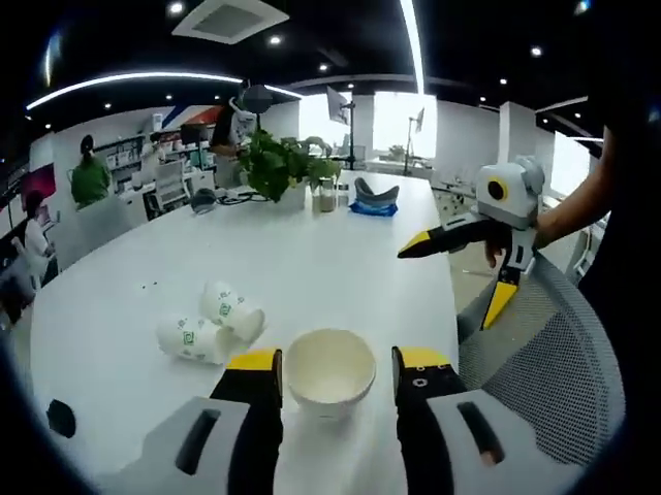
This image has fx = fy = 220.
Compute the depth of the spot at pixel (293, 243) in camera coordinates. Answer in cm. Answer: 56.9 cm
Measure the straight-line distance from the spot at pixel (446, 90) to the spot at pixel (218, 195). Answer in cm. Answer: 556.7 cm
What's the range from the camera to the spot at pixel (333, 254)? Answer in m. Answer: 0.523 m
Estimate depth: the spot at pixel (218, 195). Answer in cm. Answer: 101.3 cm
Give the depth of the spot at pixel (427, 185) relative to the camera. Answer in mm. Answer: 1514 mm
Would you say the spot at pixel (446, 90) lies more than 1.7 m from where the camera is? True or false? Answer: True
